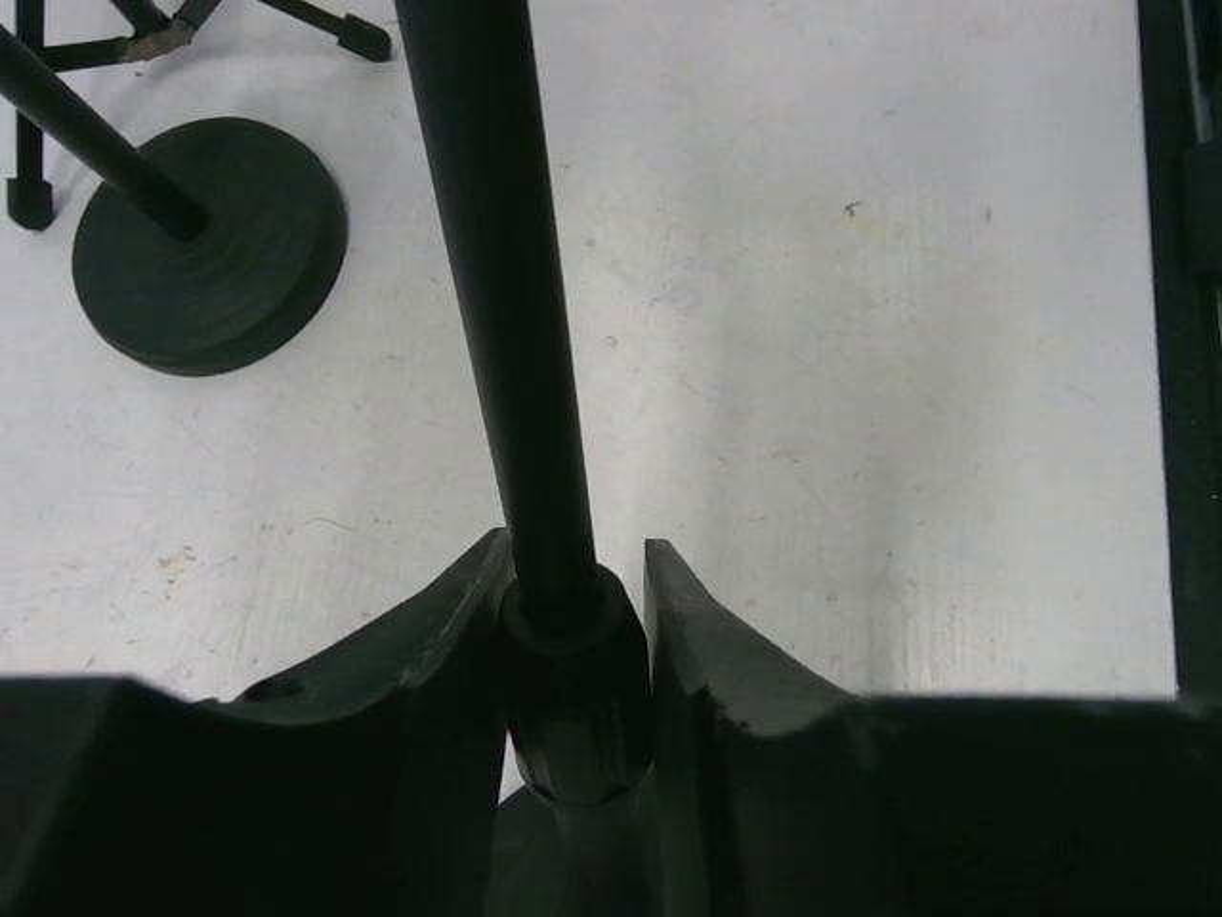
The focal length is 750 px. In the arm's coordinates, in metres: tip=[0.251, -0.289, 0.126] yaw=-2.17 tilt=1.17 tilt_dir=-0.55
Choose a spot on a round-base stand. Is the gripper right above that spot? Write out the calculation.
Round-base stand: at (201, 306)
Going straight down, the gripper lands at: (581, 553)
Gap right in the picture ~ -0.170 m
Gap up in the picture ~ 0.115 m
Picture right, in the arm's axes = (cos(yaw), sin(yaw)) = (cos(-2.17), sin(-2.17)) = (-0.564, -0.826)
Picture up, in the arm's axes = (-sin(yaw), cos(yaw)) = (0.826, -0.564)
Move = gap right * picture right + gap up * picture up = -0.170 * (-0.564, -0.826) + 0.115 * (0.826, -0.564) = (0.191, 0.076) m
Target = tip + move = (0.251, -0.289) + (0.191, 0.076) = (0.442, -0.213) m
Distance to move = sqrt(0.191**2 + 0.076**2) = 0.206 m
Lined up (within 0.02 m)? 0.206 >= 0.02, so no
